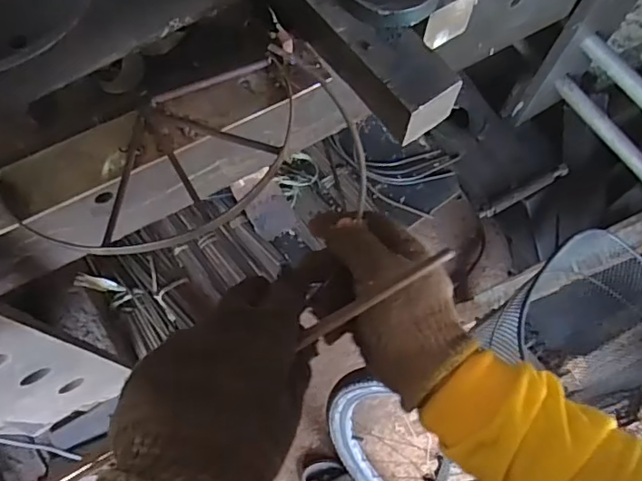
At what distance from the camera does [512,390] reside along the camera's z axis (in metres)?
0.334

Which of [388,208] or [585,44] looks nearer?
[585,44]

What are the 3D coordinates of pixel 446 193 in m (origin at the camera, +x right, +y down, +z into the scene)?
(0.238, -0.090, 1.048)

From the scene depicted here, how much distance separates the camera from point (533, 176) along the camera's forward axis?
41.49 inches

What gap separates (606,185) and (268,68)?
933 millimetres

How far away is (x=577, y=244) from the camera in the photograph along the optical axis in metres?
1.055

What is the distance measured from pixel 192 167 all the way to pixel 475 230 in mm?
990

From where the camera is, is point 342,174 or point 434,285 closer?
point 434,285

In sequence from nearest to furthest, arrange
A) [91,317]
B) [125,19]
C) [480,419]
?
1. [480,419]
2. [125,19]
3. [91,317]

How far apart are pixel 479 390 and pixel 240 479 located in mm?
152

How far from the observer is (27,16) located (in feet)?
1.753

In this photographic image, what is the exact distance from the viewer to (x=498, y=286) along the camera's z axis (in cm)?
124.1

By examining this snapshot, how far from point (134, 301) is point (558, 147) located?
908mm

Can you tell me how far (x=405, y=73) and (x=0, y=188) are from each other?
303mm

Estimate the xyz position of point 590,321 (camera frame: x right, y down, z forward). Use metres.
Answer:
(0.422, 0.126, 0.871)

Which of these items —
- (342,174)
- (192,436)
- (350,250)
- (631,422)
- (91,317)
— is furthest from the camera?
(342,174)

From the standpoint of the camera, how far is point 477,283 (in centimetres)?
132.9

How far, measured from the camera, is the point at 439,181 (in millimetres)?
1036

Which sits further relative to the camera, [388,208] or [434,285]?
[388,208]

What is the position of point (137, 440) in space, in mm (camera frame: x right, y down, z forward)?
(-90, 97, 278)

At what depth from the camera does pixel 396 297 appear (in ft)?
1.140

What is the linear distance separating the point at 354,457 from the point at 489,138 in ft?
2.290

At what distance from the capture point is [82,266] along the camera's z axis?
0.918 m
